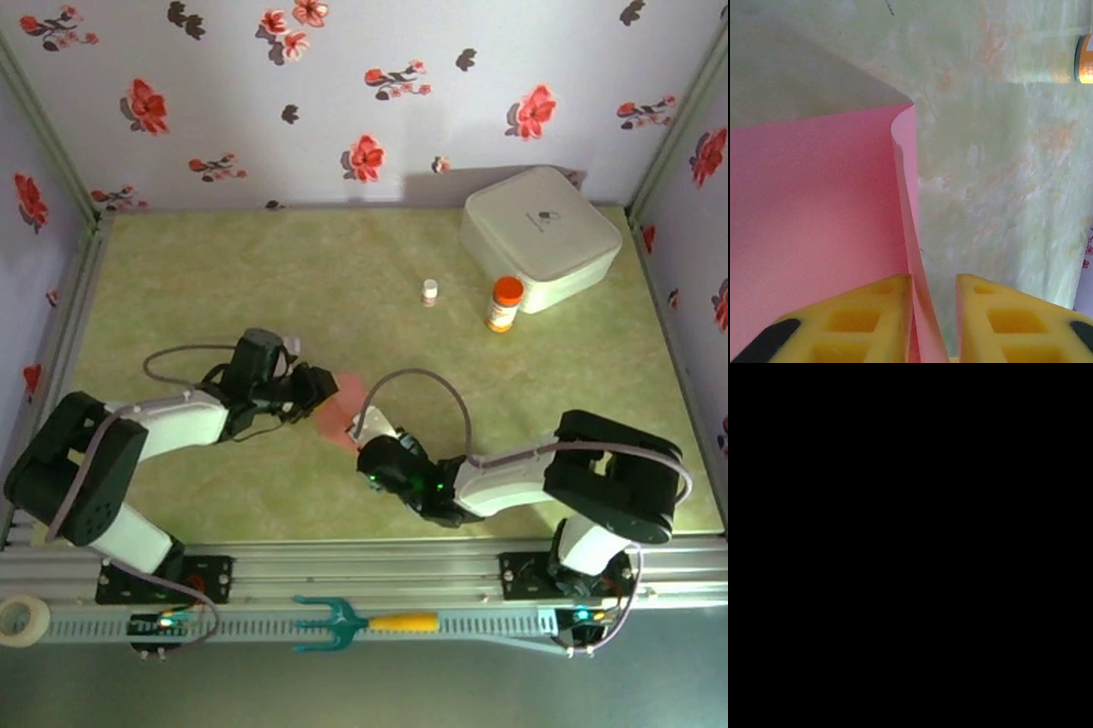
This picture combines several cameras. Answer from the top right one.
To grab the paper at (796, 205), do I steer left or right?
My answer: left.

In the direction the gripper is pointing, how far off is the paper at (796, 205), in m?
Roughly 0.022 m ahead of the tips.

